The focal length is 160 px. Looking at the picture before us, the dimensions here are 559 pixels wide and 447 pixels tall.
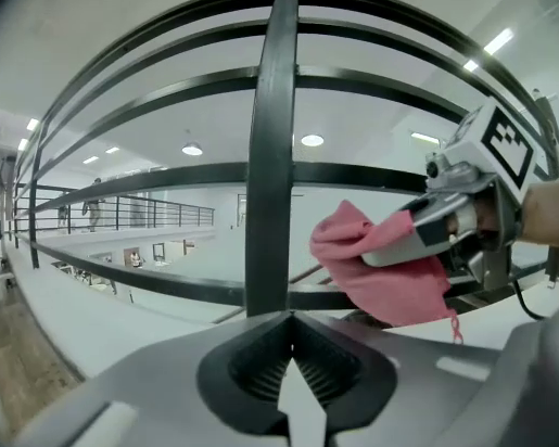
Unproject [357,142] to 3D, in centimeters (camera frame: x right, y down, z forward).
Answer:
(176.8, -189.3, 334.8)

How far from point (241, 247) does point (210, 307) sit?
0.787 meters

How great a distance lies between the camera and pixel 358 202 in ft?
4.822

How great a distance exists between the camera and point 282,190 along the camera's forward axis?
0.660ft

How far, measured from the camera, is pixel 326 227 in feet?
0.467

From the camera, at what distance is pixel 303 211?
153.4 centimetres

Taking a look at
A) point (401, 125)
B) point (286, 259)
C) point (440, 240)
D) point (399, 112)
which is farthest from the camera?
point (401, 125)

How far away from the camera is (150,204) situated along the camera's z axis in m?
4.194

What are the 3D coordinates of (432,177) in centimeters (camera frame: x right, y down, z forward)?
(15.2, -4.9, 12.4)

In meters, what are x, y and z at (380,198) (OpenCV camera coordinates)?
(0.989, -0.264, 1.443)

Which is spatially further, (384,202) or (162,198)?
(162,198)

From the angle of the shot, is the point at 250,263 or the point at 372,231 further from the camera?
the point at 250,263

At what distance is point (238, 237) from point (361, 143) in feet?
11.206

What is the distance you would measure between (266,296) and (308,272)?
136.0 cm

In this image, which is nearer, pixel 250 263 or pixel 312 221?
pixel 250 263

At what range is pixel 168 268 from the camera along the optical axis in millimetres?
1688

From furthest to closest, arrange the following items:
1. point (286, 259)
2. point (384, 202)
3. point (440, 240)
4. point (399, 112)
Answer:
point (399, 112)
point (384, 202)
point (286, 259)
point (440, 240)

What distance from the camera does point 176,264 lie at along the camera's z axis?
5.499 feet

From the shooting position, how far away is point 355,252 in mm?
119

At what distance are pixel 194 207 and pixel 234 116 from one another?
11.965 feet

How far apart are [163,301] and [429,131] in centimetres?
507.8

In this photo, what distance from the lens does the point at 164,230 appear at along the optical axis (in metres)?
4.197

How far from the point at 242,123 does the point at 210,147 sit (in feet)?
5.002
